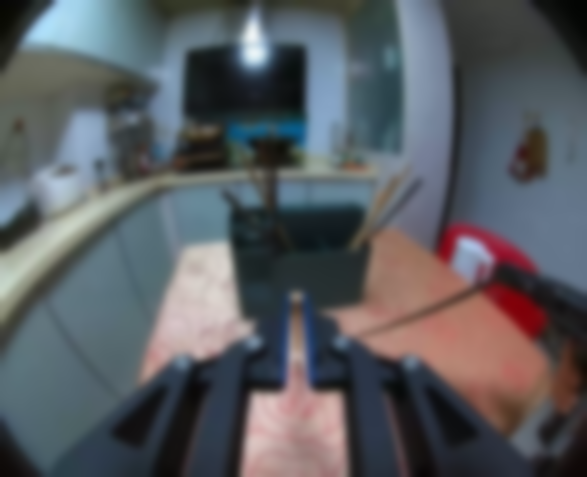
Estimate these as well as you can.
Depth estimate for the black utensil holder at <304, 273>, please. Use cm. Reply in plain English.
I'd estimate 32.6 cm.
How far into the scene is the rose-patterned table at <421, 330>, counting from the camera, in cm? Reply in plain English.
Maybe 31.4 cm.
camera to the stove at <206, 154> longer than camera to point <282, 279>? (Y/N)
Y
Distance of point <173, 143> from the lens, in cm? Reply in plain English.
About 137.3 cm from the camera.
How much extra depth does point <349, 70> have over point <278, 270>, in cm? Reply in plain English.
It's 97.7 cm deeper.
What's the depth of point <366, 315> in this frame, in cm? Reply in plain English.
I'd estimate 35.7 cm.
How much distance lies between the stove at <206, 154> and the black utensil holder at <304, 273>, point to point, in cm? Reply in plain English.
Looks like 107.5 cm.
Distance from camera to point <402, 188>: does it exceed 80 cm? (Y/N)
Y
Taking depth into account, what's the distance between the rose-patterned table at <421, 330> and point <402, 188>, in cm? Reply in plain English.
Looks like 81.7 cm.
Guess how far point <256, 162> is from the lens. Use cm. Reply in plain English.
Roughly 134.9 cm from the viewpoint.
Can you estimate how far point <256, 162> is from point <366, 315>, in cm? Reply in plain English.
Roughly 122.9 cm.
